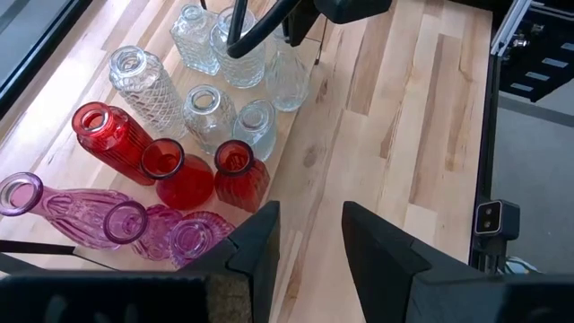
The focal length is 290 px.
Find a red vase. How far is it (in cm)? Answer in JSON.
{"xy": [182, 173], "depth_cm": 29.9}
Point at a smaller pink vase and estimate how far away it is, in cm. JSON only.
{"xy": [204, 228], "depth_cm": 24.8}
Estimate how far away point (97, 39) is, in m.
0.505
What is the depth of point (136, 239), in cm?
24.5
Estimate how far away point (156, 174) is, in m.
0.274
